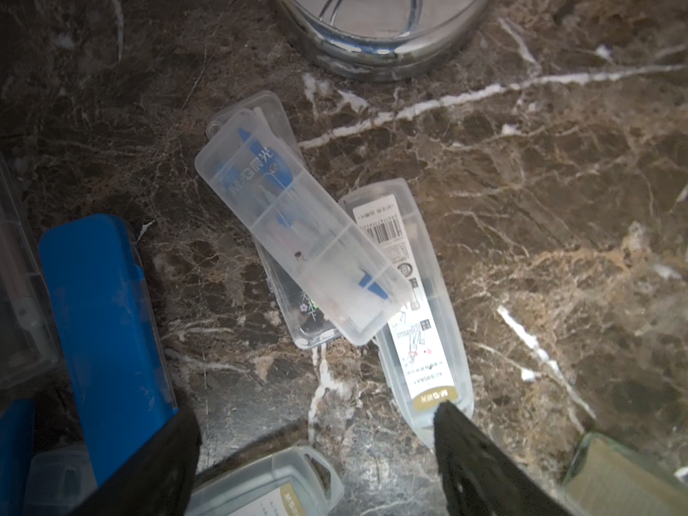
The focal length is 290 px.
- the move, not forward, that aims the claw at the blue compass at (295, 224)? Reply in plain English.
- Move 10mm left and 37mm up to align with the blue compass at (295, 224).
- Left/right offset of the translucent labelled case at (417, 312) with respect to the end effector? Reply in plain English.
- Approximately 55mm right.
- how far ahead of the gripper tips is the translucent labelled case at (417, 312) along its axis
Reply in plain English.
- I'd say 66mm.
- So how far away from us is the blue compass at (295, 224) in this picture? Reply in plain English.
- About 144mm.
